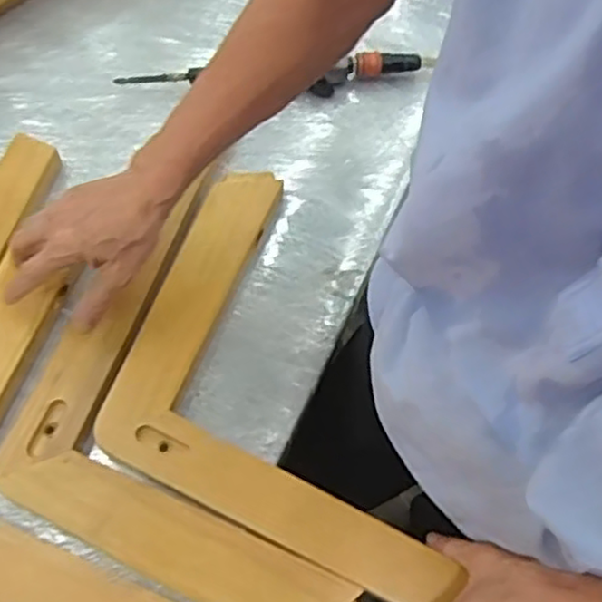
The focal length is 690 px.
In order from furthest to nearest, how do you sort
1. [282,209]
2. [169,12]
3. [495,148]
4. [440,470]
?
1. [169,12]
2. [282,209]
3. [440,470]
4. [495,148]

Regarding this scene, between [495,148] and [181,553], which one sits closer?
[495,148]

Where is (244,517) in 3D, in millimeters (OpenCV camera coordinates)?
(-45, 173, 559)

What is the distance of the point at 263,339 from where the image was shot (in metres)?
0.643

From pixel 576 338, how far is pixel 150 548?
1.235 feet

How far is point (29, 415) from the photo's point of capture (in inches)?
22.71

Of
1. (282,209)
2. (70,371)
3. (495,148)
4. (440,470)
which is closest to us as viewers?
(495,148)

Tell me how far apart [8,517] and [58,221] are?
0.771ft

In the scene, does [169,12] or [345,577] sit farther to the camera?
[169,12]

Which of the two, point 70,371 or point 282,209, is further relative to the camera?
point 282,209

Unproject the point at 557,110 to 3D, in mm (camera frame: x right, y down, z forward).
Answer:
(95, -71, 250)

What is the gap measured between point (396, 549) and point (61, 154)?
506 mm

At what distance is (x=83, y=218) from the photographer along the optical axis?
1.766ft

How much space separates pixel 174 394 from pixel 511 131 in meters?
0.406

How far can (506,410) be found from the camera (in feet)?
1.315

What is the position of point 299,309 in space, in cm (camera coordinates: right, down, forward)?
(-0.1, 0.8, 66.2)

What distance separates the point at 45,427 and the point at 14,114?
1.187 ft

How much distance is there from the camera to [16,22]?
0.801m

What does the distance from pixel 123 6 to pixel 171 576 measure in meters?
0.649

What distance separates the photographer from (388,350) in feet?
1.703

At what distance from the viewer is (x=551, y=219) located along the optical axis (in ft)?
0.955

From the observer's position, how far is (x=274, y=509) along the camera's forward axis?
0.561m

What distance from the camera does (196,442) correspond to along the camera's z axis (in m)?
0.582
